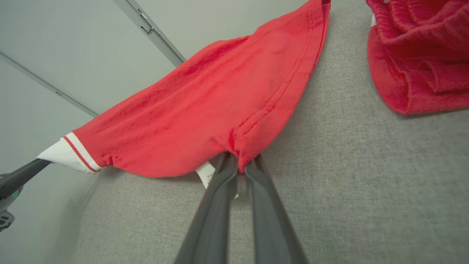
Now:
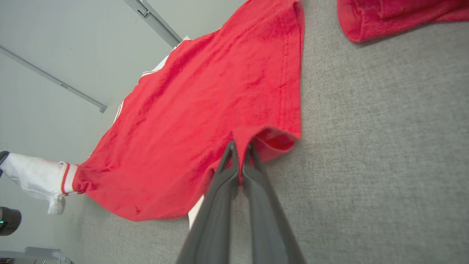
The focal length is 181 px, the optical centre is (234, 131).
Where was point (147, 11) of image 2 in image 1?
[151, 27]
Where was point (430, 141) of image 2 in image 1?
out of view
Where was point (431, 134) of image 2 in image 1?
out of view
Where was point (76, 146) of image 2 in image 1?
hidden
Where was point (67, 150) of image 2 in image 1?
hidden
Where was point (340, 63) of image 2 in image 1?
[377, 136]
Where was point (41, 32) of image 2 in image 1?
[40, 39]
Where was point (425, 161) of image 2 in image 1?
out of view
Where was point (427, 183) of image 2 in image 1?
out of view
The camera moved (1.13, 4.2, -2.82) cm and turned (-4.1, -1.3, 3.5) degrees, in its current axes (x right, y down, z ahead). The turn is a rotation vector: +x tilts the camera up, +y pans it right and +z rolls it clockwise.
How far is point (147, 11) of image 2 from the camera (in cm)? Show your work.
In image 1: (151, 27)
Lens distortion: small
Corrected for the turn = (151, 27) rotated by (4.1, 1.3, -3.5) degrees = (146, 16)
Shift in y = 16 - 11 = 5 px, too small to triangulate
Depth by eye ~ 63.3 cm
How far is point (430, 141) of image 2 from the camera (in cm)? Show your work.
In image 1: out of view, so can't triangulate
Depth by eye ~ 9.0 cm
